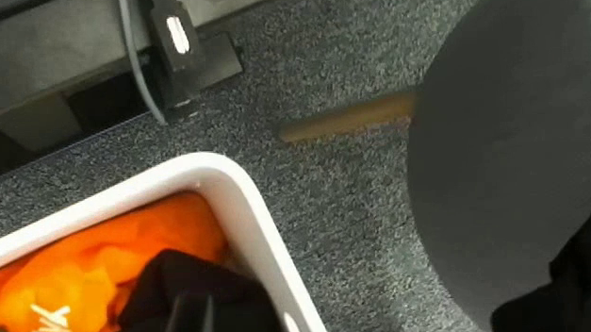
| the orange cloth @ [69, 287] distance to camera | 0.372m |
| measured depth of the surface at [300, 2] | 1.210m |
| the surface at [90, 129] depth | 1.054m |
| greater camera distance (the surface at [9, 25], the surface at [388, 63]) | the surface at [388, 63] |
| distance from the surface at [300, 2] to the orange cloth @ [69, 287] | 0.915m |
| the surface at [123, 174] z distance from camera | 1.129m |
